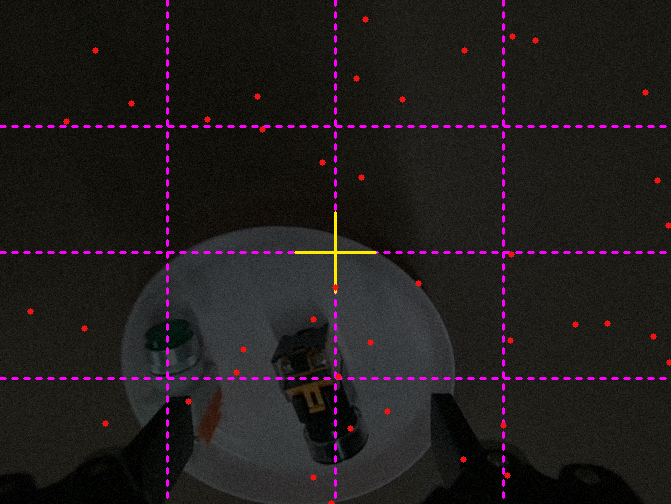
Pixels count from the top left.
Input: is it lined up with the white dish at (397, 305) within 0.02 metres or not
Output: No.
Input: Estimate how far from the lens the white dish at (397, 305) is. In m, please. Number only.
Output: 0.223
